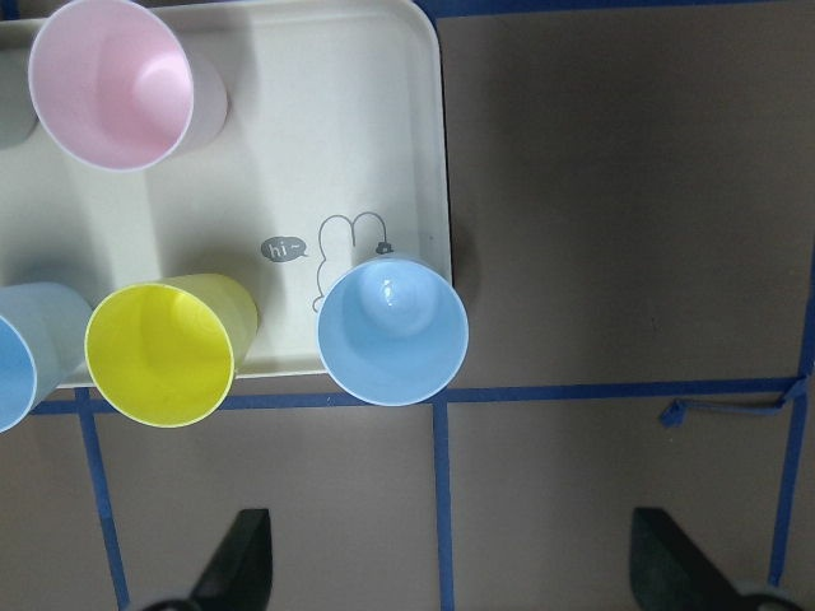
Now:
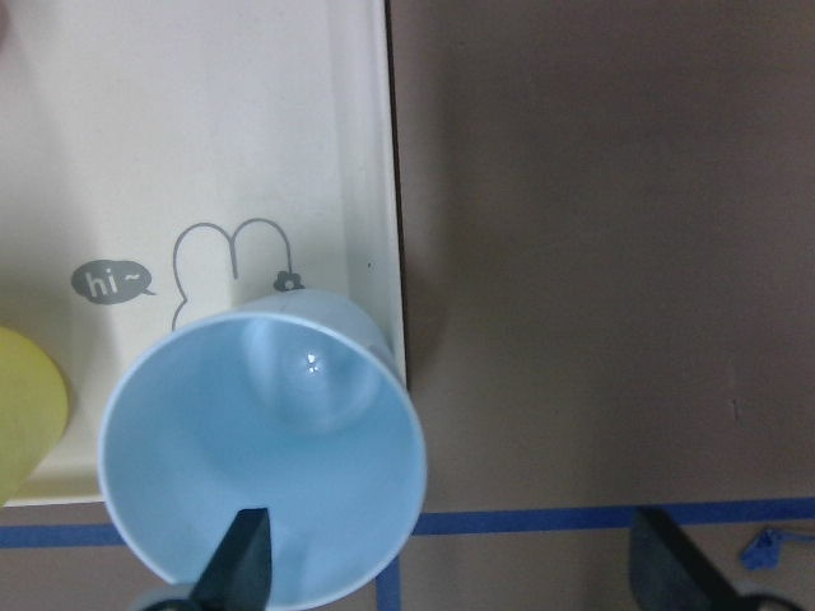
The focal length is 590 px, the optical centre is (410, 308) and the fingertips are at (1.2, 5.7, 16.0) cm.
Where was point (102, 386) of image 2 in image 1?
[276, 309]
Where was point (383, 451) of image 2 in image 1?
[443, 339]
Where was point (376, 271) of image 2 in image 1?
[435, 241]
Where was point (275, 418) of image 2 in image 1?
[378, 327]
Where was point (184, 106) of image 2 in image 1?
[327, 149]
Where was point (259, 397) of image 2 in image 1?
[368, 316]
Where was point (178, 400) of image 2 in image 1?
[337, 310]
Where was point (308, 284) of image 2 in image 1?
[396, 249]
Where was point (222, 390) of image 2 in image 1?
[352, 309]
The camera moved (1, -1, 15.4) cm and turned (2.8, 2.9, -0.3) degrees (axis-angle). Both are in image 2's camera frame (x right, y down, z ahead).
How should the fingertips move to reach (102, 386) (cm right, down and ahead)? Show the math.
Same point in image 1: (276, 309)
Lens distortion: small
Corrected for the turn = (276, 309) rotated by (-2.8, -2.9, 0.3) degrees = (244, 337)
Parallax in x = 244 - 102 = 142 px
Pixels from centre = 244 - 410 = -166 px
Depth = (focal length · move right - pixels from centre · move ahead) / parallax = (590 · 1 - (-166) · 15.4) / 142 = (590 - (-2556.4)) / 142 = 3146.4 / 142 = 22.2 cm
Right of the camera = (x - centre x) · depth / focal length = (102 - 410) · 22.2 / 590 = -11.6 cm
Down from the camera = (y - centre y) · depth / focal length = (386 - 308) · 22.2 / 590 = 2.9 cm
From the fingertips = (right, down, depth) - fingertips = (-11.6, 2.9, 22.2) - (1.2, 5.7, 16.0) = (-12.8, -2.8, 6.2) cm
Would the fingertips close on that exact spot? no
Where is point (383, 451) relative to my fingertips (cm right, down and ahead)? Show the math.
Same point in image 1: (443, 339)
Lens distortion: small
Corrected for the turn = (443, 339) rotated by (-2.8, -2.9, 0.3) degrees = (413, 368)
Parallax in y = 368 - 451 = -83 px
Pixels from centre = 368 - 308 = 60 px
Depth = (focal length · move down - pixels from centre · move ahead) / parallax = (590 · (-1) - 60 · 15.4) / (-83) = (-590 - 924) / (-83) = -1514 / (-83) = 18.2 cm
Right of the camera = (x - centre x) · depth / focal length = (383 - 410) · 18.2 / 590 = -0.8 cm
Down from the camera = (y - centre y) · depth / focal length = (451 - 308) · 18.2 / 590 = 4.4 cm
From the fingertips = (right, down, depth) - fingertips = (-0.8, 4.4, 18.2) - (1.2, 5.7, 16.0) = (-2.0, -1.3, 2.2) cm
Would the fingertips close on that exact spot? no
